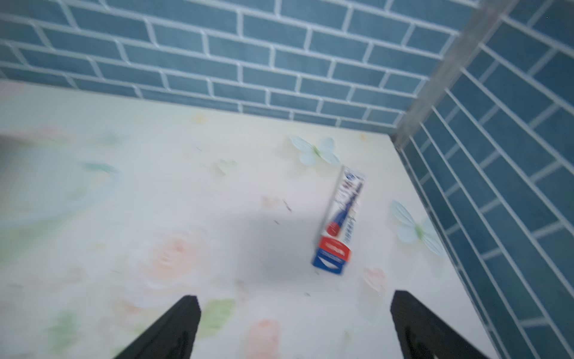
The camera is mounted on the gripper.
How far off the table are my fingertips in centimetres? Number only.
18.1

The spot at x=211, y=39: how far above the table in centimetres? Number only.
12.7

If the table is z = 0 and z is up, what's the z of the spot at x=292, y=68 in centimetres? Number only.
10.6

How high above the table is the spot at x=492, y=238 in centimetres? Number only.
3.1

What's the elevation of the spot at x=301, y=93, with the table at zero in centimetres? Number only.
6.1

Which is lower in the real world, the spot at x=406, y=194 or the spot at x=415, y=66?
spot at x=406, y=194

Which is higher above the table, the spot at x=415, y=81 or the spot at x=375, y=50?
spot at x=375, y=50

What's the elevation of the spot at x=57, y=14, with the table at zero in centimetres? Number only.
10.8

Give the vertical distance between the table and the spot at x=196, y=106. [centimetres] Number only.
0.0

